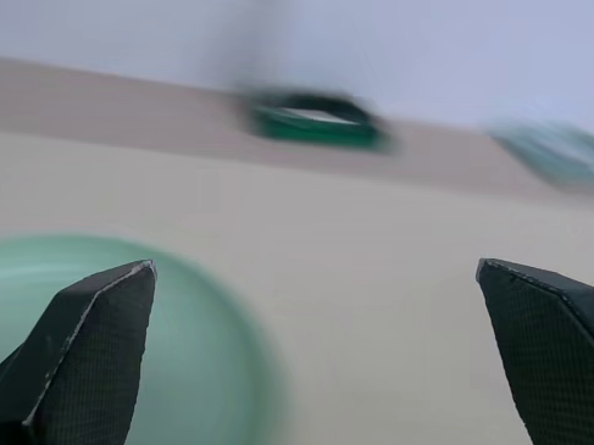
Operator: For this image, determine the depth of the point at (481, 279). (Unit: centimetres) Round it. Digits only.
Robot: 10
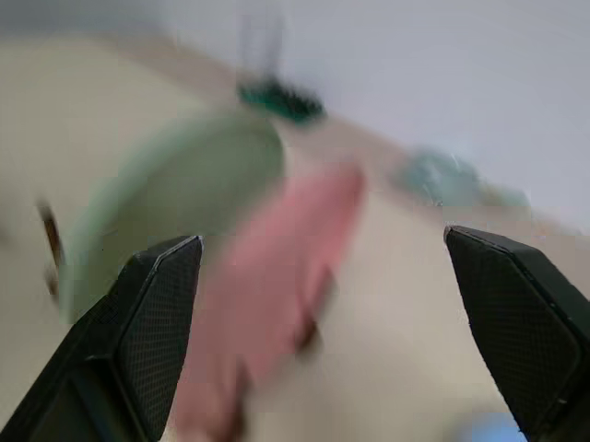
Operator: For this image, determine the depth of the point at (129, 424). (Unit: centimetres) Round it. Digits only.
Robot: 6
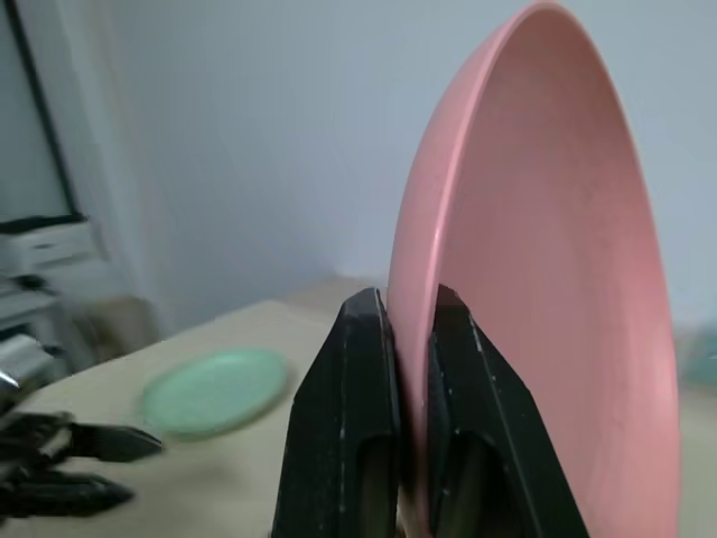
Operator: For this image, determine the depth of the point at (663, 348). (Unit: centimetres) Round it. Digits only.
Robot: 19
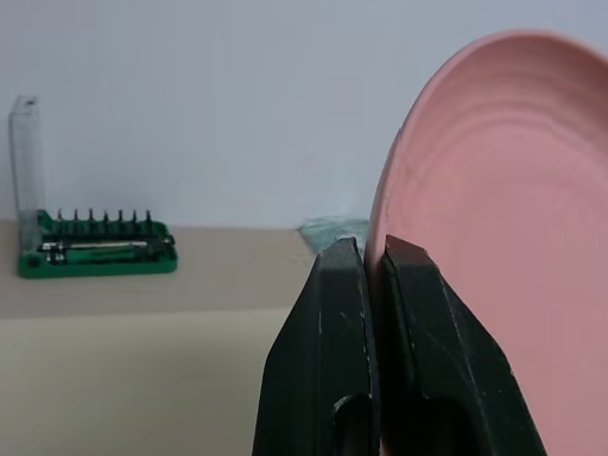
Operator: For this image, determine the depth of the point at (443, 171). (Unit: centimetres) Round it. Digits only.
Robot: 14
